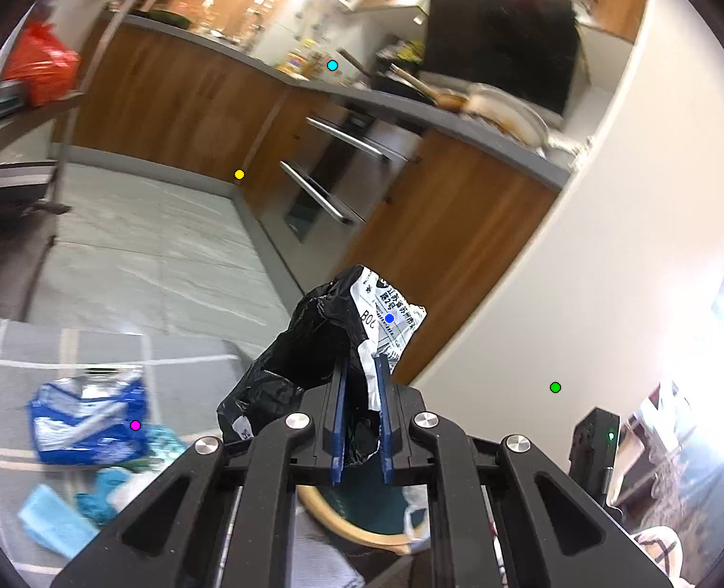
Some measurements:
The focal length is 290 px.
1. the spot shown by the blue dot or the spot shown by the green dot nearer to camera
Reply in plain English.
Of the two, the spot shown by the blue dot and the spot shown by the green dot, the one nearest the camera is the spot shown by the blue dot.
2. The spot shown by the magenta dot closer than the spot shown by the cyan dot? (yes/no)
Yes.
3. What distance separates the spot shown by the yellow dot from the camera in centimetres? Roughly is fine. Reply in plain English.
Measured from the camera, the spot shown by the yellow dot is 146 cm away.
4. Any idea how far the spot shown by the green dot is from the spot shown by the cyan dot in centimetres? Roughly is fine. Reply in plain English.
Between the spot shown by the green dot and the spot shown by the cyan dot, the distance is 207 cm.
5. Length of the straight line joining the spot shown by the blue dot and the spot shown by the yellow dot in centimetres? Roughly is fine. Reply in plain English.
Measured in 3D, the distance from the spot shown by the blue dot to the spot shown by the yellow dot is 167 cm.
